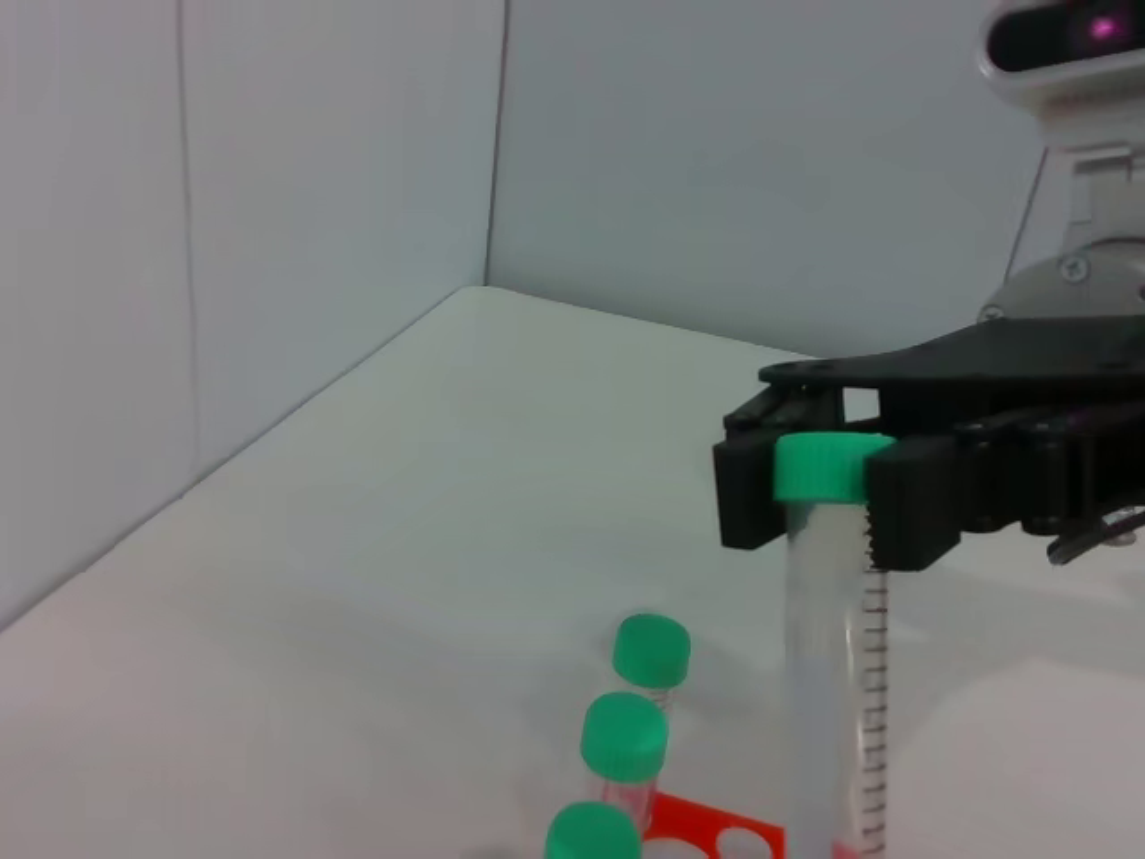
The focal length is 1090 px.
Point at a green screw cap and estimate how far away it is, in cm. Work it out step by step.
Pixel: (627, 725)
Endpoints: (620, 780), (629, 693)
Apparent span = √((629 − 620)² + (780 − 693)²) = 87 px
Physical span ≈ 2.1 cm
Distance = focal length × physical span / apparent span = 1090 × 2.1 / 87 = 26.3 cm
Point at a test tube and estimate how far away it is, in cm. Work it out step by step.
Pixel: (653, 645)
Endpoints: (616, 640), (686, 675)
Apparent span = √((686 − 616)² + (675 − 640)²) = 78 px
Physical span ≈ 2.1 cm
Distance = focal length × physical span / apparent span = 1090 × 2.1 / 78 = 29.3 cm
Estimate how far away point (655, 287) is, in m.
0.834
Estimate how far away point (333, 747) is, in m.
0.406
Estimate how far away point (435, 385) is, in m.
0.690
